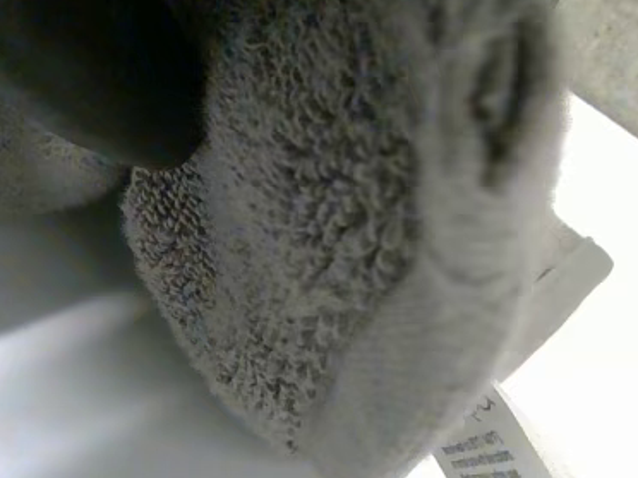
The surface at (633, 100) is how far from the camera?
roughly 672 millimetres

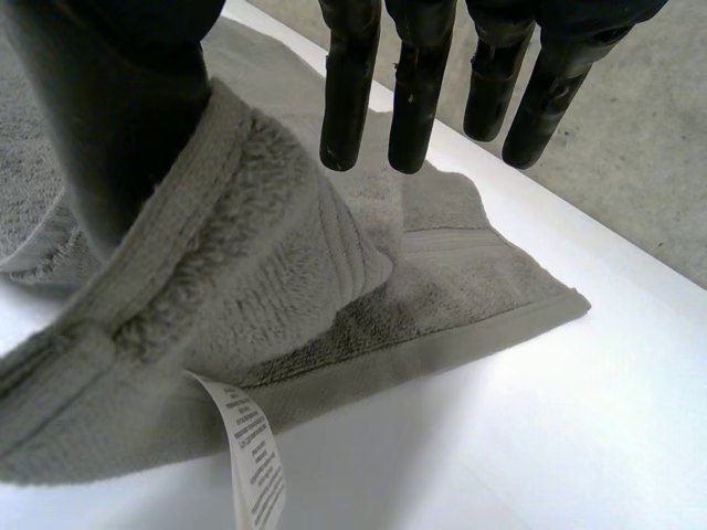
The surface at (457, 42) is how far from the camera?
roughly 665 millimetres

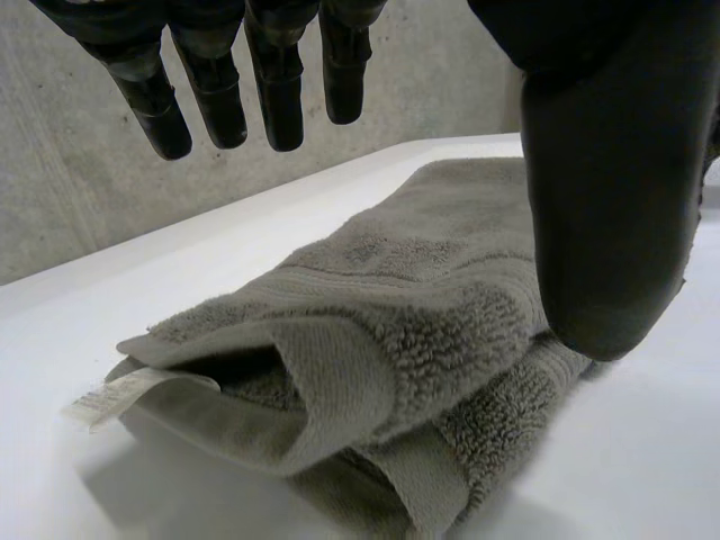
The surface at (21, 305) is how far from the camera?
roughly 451 millimetres

